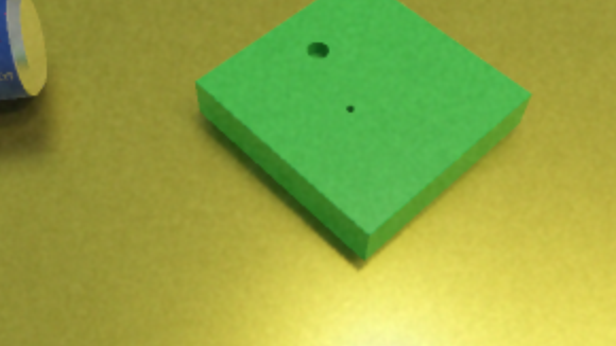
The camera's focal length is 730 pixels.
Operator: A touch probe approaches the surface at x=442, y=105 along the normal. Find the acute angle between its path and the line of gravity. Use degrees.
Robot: about 0°
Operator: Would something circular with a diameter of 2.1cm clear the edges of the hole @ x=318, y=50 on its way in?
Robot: no
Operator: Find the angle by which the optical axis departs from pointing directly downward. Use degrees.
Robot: about 33°
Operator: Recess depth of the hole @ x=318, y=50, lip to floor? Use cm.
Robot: about 0.8cm
